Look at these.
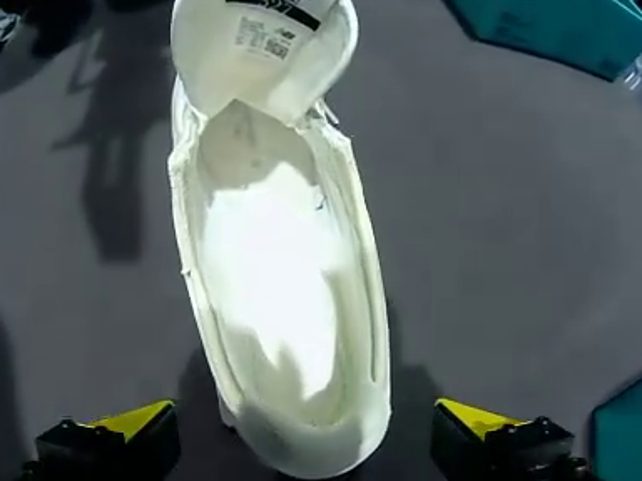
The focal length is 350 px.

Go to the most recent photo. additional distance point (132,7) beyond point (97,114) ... 2.4 inches
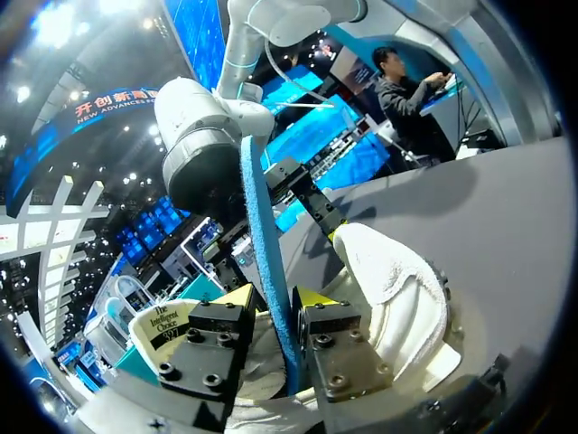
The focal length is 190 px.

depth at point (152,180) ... 214.7 inches
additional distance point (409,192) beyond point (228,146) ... 6.8 inches
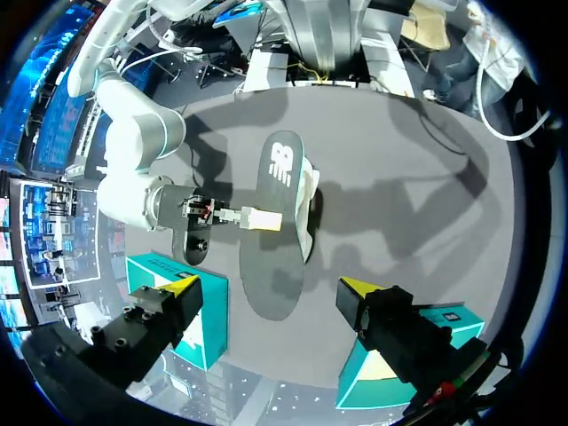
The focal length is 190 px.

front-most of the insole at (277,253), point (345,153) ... the insole at (277,253)
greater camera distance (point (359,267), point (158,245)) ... point (158,245)
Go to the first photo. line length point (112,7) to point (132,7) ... 1.4 inches
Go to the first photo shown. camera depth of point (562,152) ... 11.9 inches
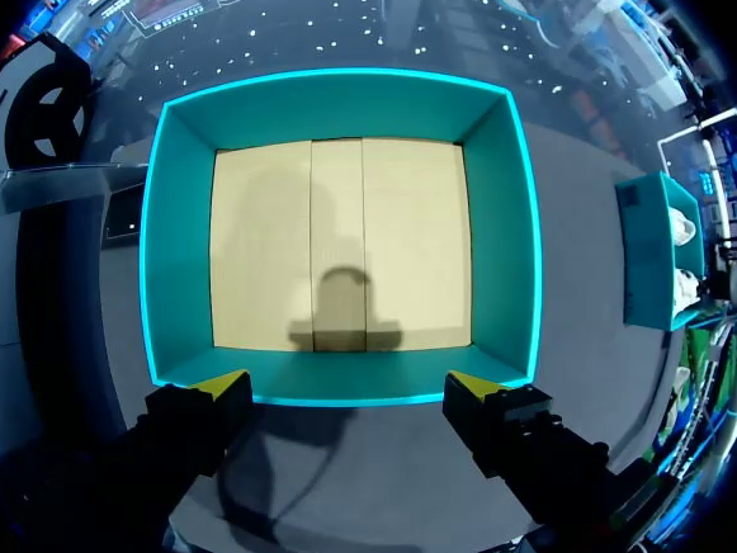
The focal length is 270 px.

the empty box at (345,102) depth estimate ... 9.7 inches
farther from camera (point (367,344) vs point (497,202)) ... point (367,344)
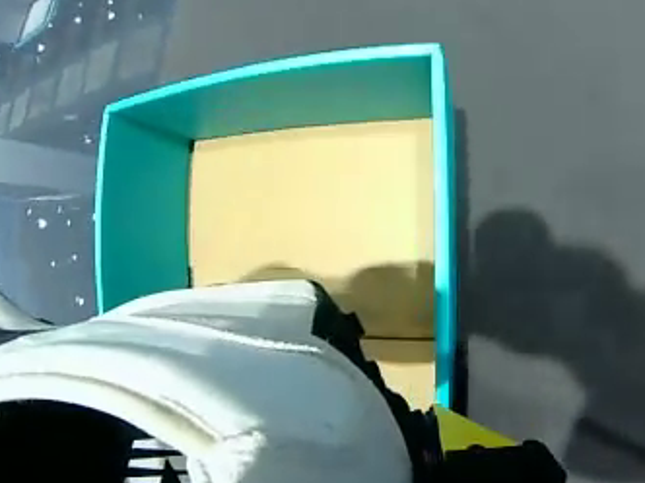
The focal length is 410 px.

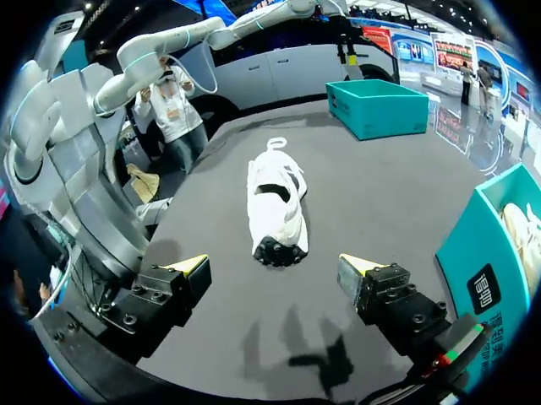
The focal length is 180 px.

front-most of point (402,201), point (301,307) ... point (301,307)
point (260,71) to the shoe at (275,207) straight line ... 102.7 inches
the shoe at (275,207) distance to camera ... 9.3 inches
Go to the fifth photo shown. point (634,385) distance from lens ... 11.6 inches
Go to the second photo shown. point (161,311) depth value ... 3.9 inches
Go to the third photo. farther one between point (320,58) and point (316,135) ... point (320,58)
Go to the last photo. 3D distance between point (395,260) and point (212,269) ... 12.2 inches
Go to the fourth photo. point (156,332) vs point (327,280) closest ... point (156,332)
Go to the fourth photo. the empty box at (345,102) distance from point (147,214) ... 9.2 inches
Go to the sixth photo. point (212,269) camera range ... 11.5 inches
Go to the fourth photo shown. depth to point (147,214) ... 7.4 inches
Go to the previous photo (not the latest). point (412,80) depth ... 10.9 inches
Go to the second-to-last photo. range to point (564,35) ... 12.6 inches
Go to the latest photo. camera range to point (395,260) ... 8.6 inches
